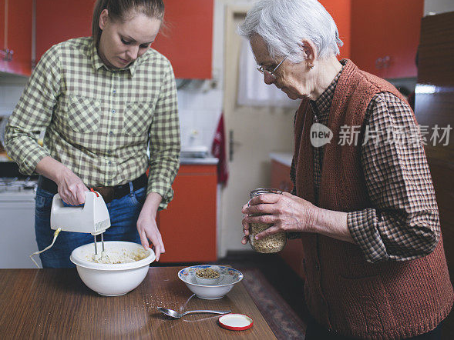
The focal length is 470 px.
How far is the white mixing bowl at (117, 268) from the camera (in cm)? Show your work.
Edges: (70, 259), (155, 259)
Physical size across the view ≈ 21.1 cm
Size in pixels = 155 - 70 = 85 px
Distance from the camera = focal length · physical size / size in pixels = 470 · 21.1 / 85 = 116.7 cm
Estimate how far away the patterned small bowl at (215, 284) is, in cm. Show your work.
Edges: (178, 276), (243, 276)
Physical size across the view ≈ 17.0 cm
Size in pixels = 243 - 178 = 65 px
Distance from the camera = focal length · physical size / size in pixels = 470 · 17.0 / 65 = 122.9 cm
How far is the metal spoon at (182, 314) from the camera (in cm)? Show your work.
Edges: (157, 309), (229, 312)
Physical size across the view ≈ 16.7 cm
Size in pixels = √((229 - 157)² + (312 - 309)²) = 72 px
Distance from the camera = focal length · physical size / size in pixels = 470 · 16.7 / 72 = 109.0 cm
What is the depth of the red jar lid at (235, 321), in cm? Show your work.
Edges: (217, 322), (253, 322)
Physical size across the view ≈ 8.0 cm
Size in pixels = 253 - 217 = 36 px
Distance from the camera = focal length · physical size / size in pixels = 470 · 8.0 / 36 = 104.4 cm
